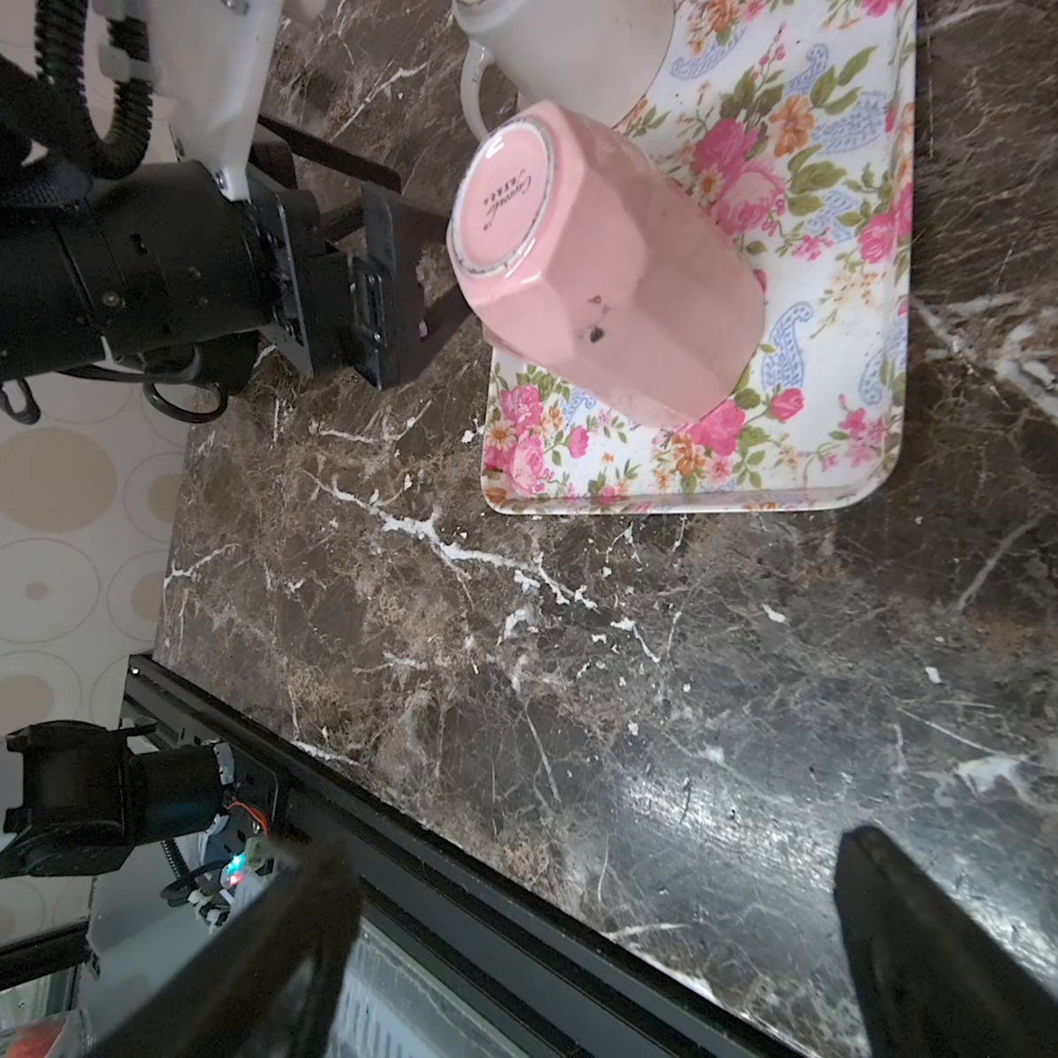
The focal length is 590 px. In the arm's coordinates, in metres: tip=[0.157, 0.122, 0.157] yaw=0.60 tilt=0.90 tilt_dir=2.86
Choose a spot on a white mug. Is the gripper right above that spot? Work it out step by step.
White mug: at (579, 53)
Going straight down, the gripper lands at: (857, 737)
Offset right in the image ≈ -0.091 m
Offset up in the image ≈ 0.289 m
Image right, in the arm's axes = (cos(yaw), sin(yaw)) = (cos(0.60), sin(0.60)) = (0.825, 0.565)
Image up, in the arm's axes = (-sin(yaw), cos(yaw)) = (-0.565, 0.825)
Move = offset right × image right + offset up × image up = -0.091 × (0.825, 0.565) + 0.289 × (-0.565, 0.825) = (-0.238, 0.187) m
Target = tip + move = (0.157, 0.122) + (-0.238, 0.187) = (-0.081, 0.309) m
Distance to move = √((-0.238)² + 0.187²) = 0.303 m
Lined up (within 0.02 m)? 0.303 ≥ 0.02, so no
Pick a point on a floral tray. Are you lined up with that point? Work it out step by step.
Floral tray: at (773, 115)
Going straight down, the gripper lands at: (857, 737)
Offset right in the image ≈ -0.015 m
Offset up in the image ≈ 0.244 m
Image right, in the arm's axes = (cos(yaw), sin(yaw)) = (cos(0.60), sin(0.60)) = (0.825, 0.565)
Image up, in the arm's axes = (-sin(yaw), cos(yaw)) = (-0.565, 0.825)
Move = offset right × image right + offset up × image up = -0.015 × (0.825, 0.565) + 0.244 × (-0.565, 0.825) = (-0.150, 0.193) m
Target = tip + move = (0.157, 0.122) + (-0.150, 0.193) = (0.007, 0.315) m
Distance to move = √((-0.150)² + 0.193²) = 0.244 m
Lined up (within 0.02 m)? 0.244 ≥ 0.02, so no
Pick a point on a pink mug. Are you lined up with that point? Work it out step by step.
Pink mug: at (609, 284)
Going straight down, the gripper lands at: (857, 737)
Offset right in the image ≈ -0.040 m
Offset up in the image ≈ 0.135 m
Image right, in the arm's axes = (cos(yaw), sin(yaw)) = (cos(0.60), sin(0.60)) = (0.825, 0.565)
Image up, in the arm's axes = (-sin(yaw), cos(yaw)) = (-0.565, 0.825)
Move = offset right × image right + offset up × image up = -0.040 × (0.825, 0.565) + 0.135 × (-0.565, 0.825) = (-0.109, 0.089) m
Target = tip + move = (0.157, 0.122) + (-0.109, 0.089) = (0.048, 0.211) m
Distance to move = √((-0.109)² + 0.089²) = 0.141 m
Lined up (within 0.02 m)? 0.141 ≥ 0.02, so no
